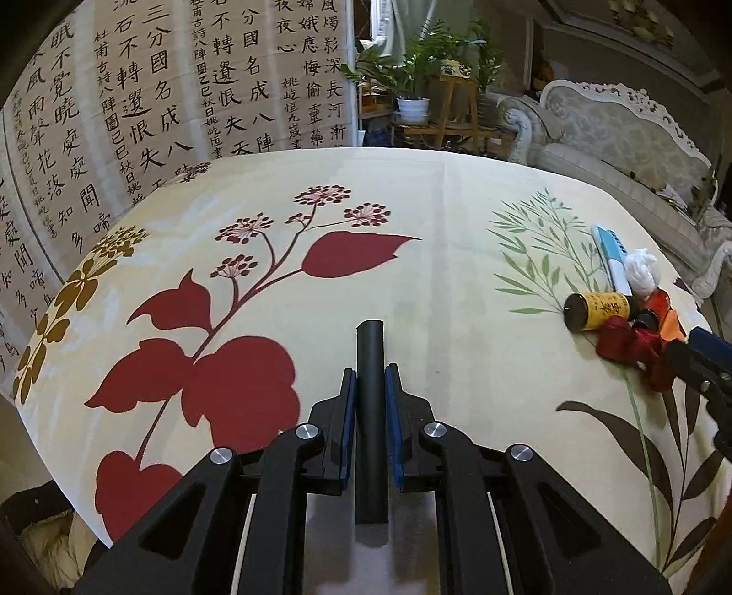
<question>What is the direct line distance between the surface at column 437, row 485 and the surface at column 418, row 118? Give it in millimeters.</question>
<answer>1407 mm</answer>
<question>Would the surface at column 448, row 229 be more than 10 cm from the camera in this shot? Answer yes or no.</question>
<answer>yes</answer>
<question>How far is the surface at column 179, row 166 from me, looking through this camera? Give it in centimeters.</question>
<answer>64.9 cm</answer>
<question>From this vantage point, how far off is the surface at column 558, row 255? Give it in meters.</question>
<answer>0.198 m</answer>
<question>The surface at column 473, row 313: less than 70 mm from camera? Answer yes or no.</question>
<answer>no</answer>
